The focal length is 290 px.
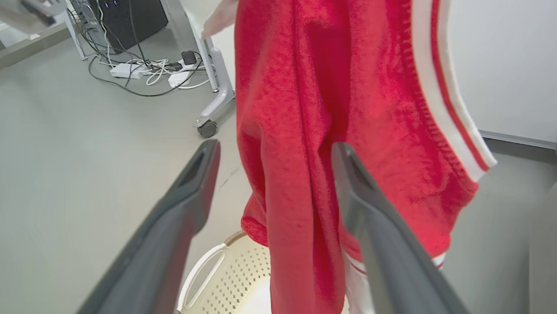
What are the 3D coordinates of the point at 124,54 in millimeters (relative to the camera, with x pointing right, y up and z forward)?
(-943, 624, 1682)

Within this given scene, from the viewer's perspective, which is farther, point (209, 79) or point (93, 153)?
point (209, 79)

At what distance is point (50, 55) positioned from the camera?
1.965m

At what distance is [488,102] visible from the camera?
2.040ft

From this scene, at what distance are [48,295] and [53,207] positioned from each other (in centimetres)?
29.5

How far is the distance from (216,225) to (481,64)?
68.5 centimetres

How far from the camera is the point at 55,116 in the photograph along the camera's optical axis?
1.257 m

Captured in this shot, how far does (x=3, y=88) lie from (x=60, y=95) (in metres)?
0.636

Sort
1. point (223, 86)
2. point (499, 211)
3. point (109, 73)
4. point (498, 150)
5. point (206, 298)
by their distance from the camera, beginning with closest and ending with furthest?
point (206, 298), point (499, 211), point (498, 150), point (223, 86), point (109, 73)

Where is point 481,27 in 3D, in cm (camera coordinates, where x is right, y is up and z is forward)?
(39.6, 25.3, 52.8)

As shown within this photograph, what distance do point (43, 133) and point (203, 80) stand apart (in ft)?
2.292

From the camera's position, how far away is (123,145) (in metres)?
1.004

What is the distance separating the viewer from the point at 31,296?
2.100 feet

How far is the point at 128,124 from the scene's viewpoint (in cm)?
109.9

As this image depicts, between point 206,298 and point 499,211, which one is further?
point 499,211

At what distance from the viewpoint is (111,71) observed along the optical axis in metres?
1.468

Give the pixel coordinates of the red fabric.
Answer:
(309, 101)

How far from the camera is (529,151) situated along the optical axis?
0.694 meters
